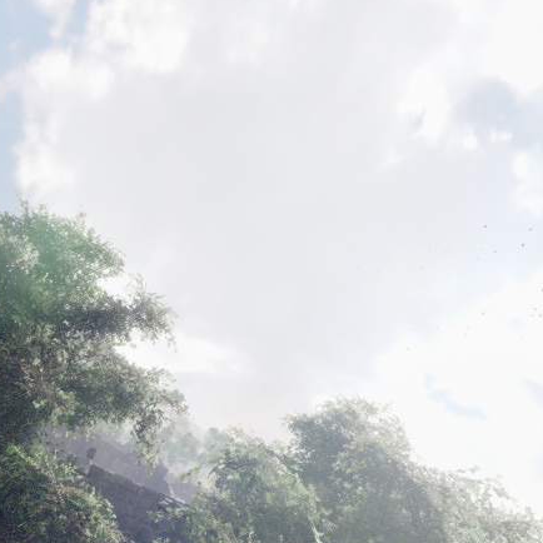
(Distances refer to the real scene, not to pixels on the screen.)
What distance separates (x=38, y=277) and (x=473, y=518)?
731cm

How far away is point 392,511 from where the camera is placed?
13.7ft

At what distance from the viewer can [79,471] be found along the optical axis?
1337 cm

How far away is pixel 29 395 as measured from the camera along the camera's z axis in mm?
5153

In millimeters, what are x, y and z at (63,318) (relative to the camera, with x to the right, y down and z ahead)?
(-4205, 958, 7572)

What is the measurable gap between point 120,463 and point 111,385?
1672 inches

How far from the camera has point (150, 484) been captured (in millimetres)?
52356

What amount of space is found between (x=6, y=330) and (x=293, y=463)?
250 inches

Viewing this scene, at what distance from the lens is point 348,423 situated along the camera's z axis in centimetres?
747

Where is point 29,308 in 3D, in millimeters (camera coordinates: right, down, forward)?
(-4479, 692, 6885)

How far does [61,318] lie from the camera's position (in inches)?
285

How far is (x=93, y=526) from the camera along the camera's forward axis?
4753 mm

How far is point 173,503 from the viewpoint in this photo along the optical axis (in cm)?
1137

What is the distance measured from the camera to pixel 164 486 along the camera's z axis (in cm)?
5044

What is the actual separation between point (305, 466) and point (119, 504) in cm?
1118

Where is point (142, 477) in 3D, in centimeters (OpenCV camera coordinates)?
(-1794, 2845, 5189)
